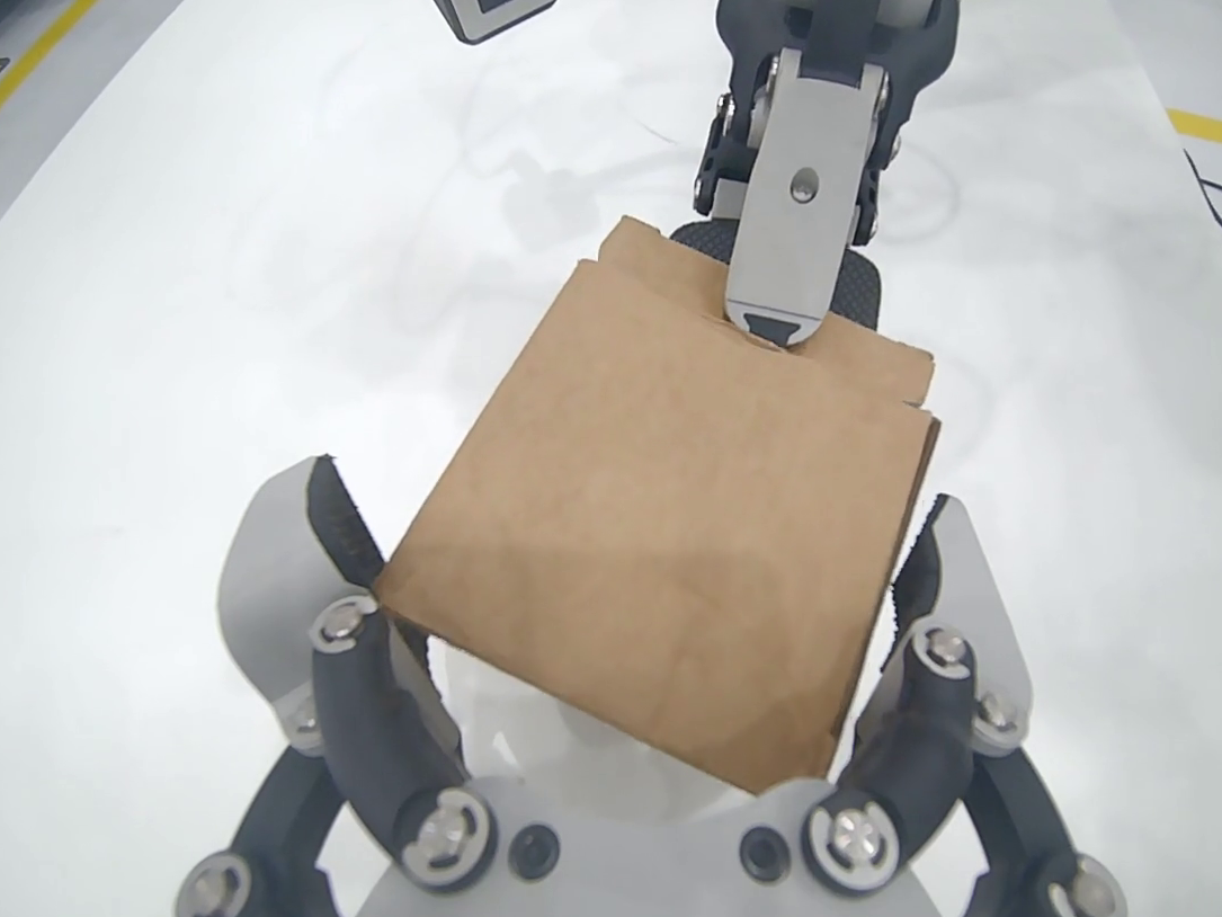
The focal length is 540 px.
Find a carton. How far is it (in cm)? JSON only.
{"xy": [665, 499], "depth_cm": 10.4}
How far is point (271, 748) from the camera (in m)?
0.144
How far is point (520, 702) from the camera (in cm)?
15.3
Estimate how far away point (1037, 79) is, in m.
0.302
